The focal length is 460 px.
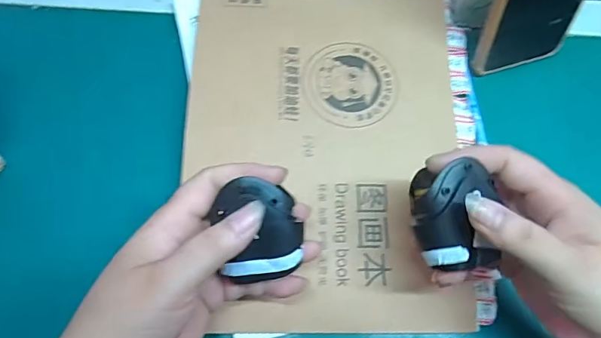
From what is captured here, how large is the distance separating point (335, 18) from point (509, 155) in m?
0.196

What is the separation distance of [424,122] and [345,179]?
7.6cm

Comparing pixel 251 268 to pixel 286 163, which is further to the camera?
pixel 286 163

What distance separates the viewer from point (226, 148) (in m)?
0.338

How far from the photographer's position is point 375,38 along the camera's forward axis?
1.232 ft

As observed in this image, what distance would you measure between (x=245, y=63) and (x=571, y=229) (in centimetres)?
25.4

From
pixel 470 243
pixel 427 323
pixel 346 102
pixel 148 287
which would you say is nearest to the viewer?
pixel 148 287

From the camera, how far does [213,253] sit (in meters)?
0.231

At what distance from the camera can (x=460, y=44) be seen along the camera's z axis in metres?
0.378

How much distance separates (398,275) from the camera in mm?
322

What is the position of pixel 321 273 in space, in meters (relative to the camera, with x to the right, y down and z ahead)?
(0.015, 0.073, 0.321)

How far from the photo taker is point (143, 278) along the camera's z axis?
0.221m

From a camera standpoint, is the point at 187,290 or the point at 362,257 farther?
the point at 362,257

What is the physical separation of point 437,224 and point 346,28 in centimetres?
20.0

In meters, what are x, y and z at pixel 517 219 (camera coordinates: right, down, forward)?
(0.107, 0.025, 0.222)

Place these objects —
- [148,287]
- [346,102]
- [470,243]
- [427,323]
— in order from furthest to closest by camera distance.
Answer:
[346,102], [427,323], [470,243], [148,287]

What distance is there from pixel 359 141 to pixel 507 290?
0.490ft

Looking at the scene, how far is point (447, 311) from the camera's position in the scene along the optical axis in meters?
0.313

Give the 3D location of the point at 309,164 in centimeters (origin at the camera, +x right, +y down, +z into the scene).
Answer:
(0.7, -0.3, 34.2)

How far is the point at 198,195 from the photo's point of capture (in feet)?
0.851

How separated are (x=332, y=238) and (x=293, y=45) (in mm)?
158

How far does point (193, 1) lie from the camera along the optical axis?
38.4 cm
